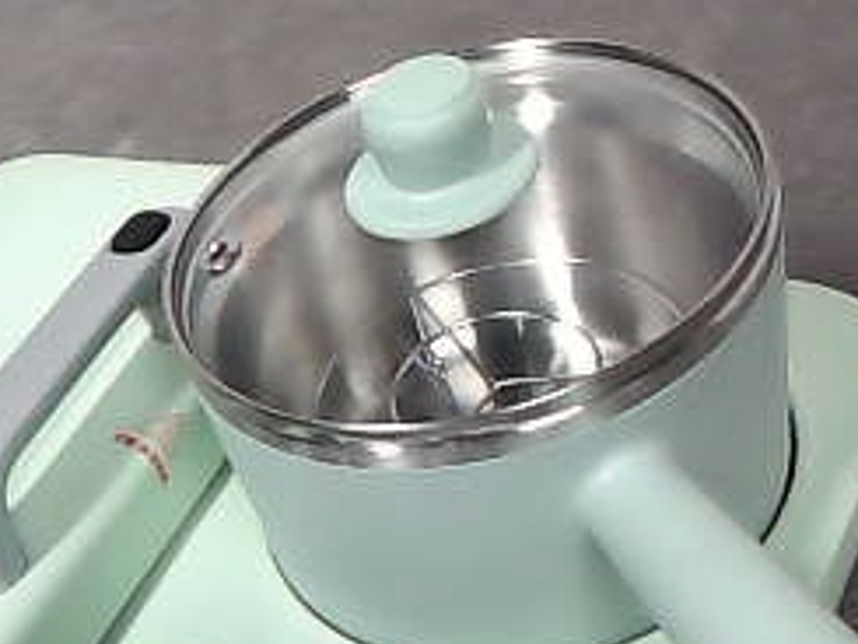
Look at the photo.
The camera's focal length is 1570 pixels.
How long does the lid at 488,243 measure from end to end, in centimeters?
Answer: 14.9 cm
